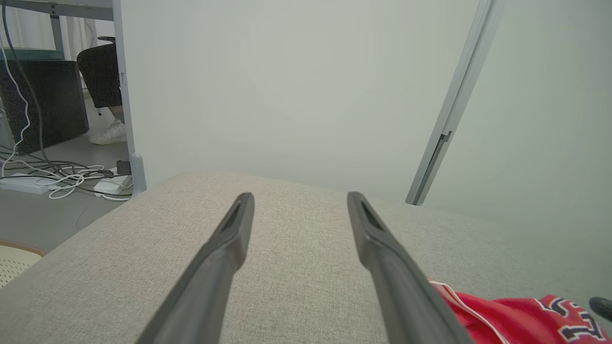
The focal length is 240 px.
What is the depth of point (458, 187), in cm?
74.4
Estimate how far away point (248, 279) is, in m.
0.25
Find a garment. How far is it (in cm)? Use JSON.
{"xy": [96, 59], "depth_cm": 123.6}
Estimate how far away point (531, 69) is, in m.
0.56
